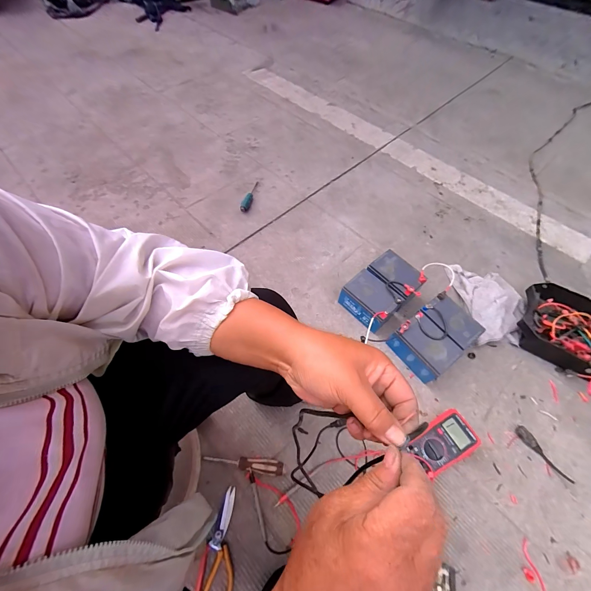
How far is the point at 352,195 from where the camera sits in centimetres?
112.4

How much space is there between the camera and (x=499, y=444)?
68.2 centimetres

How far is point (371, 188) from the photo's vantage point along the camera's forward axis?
1.142 meters

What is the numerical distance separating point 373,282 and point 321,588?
0.708 metres

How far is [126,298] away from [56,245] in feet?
0.230

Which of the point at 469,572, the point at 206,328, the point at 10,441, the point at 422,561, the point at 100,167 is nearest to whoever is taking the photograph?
the point at 422,561

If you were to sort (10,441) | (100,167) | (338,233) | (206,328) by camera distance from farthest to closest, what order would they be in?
1. (100,167)
2. (338,233)
3. (206,328)
4. (10,441)

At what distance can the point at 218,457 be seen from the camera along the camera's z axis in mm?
662

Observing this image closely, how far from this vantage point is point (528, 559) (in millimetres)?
579

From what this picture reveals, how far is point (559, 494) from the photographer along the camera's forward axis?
634 mm

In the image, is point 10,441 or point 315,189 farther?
point 315,189

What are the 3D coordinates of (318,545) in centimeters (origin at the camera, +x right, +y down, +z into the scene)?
(1.5, 15.9, 17.6)

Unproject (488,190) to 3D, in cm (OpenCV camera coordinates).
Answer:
(80.7, -43.9, 116.1)

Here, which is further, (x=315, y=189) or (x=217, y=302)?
(x=315, y=189)

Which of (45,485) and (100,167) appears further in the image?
(100,167)

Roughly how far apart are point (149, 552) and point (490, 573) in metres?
0.712

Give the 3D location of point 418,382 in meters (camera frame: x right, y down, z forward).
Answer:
(0.336, 0.238, 0.756)

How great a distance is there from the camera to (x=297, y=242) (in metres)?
0.982

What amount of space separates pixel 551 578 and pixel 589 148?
5.775ft

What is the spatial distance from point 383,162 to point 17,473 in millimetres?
1391

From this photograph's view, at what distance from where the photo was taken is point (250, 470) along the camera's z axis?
2.093 ft

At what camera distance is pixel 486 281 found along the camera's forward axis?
878 millimetres

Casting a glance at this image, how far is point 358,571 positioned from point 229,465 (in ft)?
1.918
